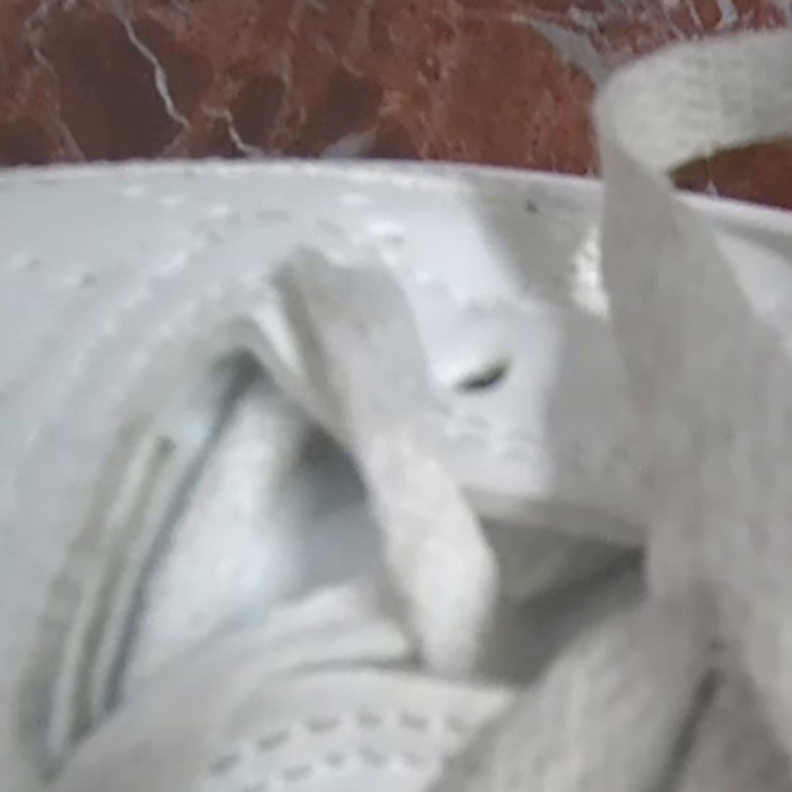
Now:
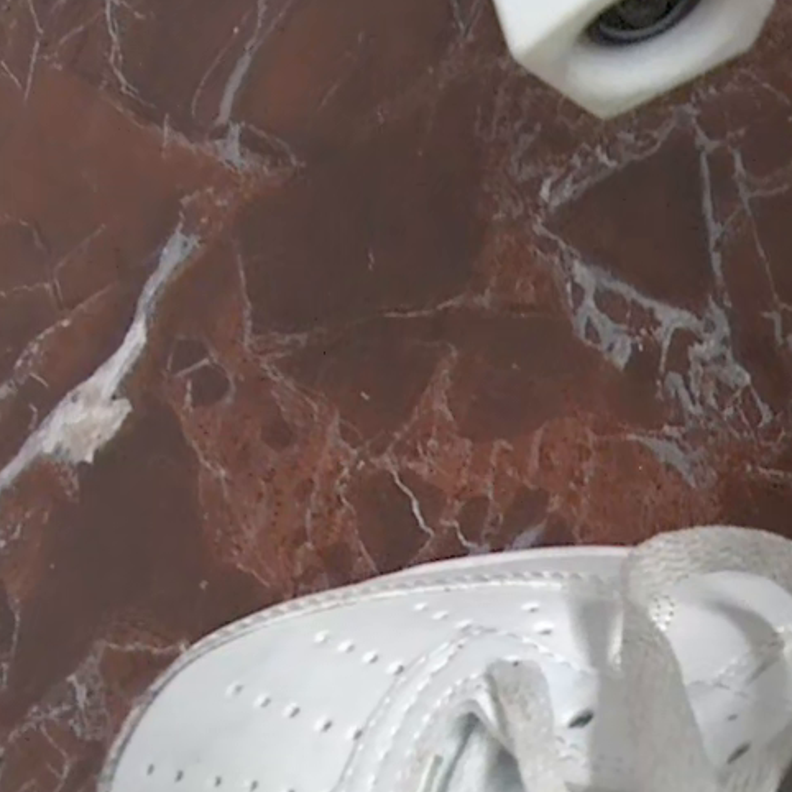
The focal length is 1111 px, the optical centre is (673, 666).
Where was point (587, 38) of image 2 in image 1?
out of view
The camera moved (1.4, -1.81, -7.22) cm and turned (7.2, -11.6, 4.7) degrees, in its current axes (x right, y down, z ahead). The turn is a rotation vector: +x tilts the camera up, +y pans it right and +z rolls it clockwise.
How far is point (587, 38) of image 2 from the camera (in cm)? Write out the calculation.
In image 1: out of view, so can't triangulate
Estimated depth: about 14.7 cm
